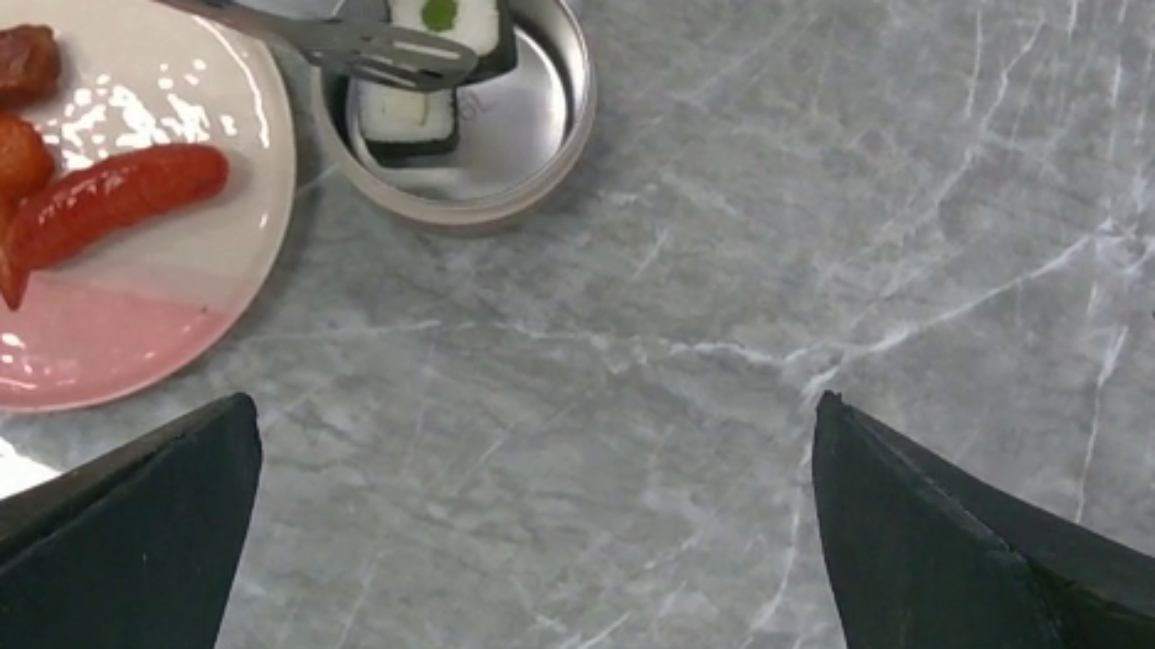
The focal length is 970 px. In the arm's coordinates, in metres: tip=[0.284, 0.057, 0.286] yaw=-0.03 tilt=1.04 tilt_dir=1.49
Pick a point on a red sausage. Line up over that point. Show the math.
Red sausage: pixel (132, 188)
Spot straight below the gripper: (505, 444)
Gap right in the picture ≈ -0.154 m
Gap up in the picture ≈ 0.101 m
Picture right, in the arm's axes = (cos(yaw), sin(yaw)) = (cos(-0.03), sin(-0.03)) = (1.000, -0.030)
Picture up, in the arm's axes = (-sin(yaw), cos(yaw)) = (0.030, 1.000)
Move = gap right × picture right + gap up × picture up = -0.154 × (1.000, -0.030) + 0.101 × (0.030, 1.000) = (-0.151, 0.106) m
New position = tip + move = (0.284, 0.057) + (-0.151, 0.106) = (0.133, 0.163) m
Distance to move = √((-0.151)² + 0.106²) = 0.184 m
Lined up already (within 0.02 m)? 0.184 ≥ 0.02, so no
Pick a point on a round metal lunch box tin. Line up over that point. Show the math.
Round metal lunch box tin: pixel (526, 122)
Spot straight below the gripper: (505, 444)
Gap right in the picture ≈ 0.008 m
Gap up in the picture ≈ 0.145 m
Picture right, in the arm's axes = (cos(yaw), sin(yaw)) = (cos(-0.03), sin(-0.03)) = (1.000, -0.030)
Picture up, in the arm's axes = (-sin(yaw), cos(yaw)) = (0.030, 1.000)
Move = gap right × picture right + gap up × picture up = 0.008 × (1.000, -0.030) + 0.145 × (0.030, 1.000) = (0.012, 0.145) m
New position = tip + move = (0.284, 0.057) + (0.012, 0.145) = (0.296, 0.202) m
Distance to move = √(0.012² + 0.145²) = 0.145 m
Lined up already (within 0.02 m)? 0.145 ≥ 0.02, so no
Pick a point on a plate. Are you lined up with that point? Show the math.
Plate: pixel (132, 312)
Spot straight below the gripper: (505, 444)
Gap right in the picture ≈ -0.159 m
Gap up in the picture ≈ 0.054 m
Picture right, in the arm's axes = (cos(yaw), sin(yaw)) = (cos(-0.03), sin(-0.03)) = (1.000, -0.030)
Picture up, in the arm's axes = (-sin(yaw), cos(yaw)) = (0.030, 1.000)
Move = gap right × picture right + gap up × picture up = -0.159 × (1.000, -0.030) + 0.054 × (0.030, 1.000) = (-0.157, 0.059) m
New position = tip + move = (0.284, 0.057) + (-0.157, 0.059) = (0.127, 0.116) m
Distance to move = √((-0.157)² + 0.059²) = 0.168 m
Lined up (within 0.02 m)? 0.168 ≥ 0.02, so no
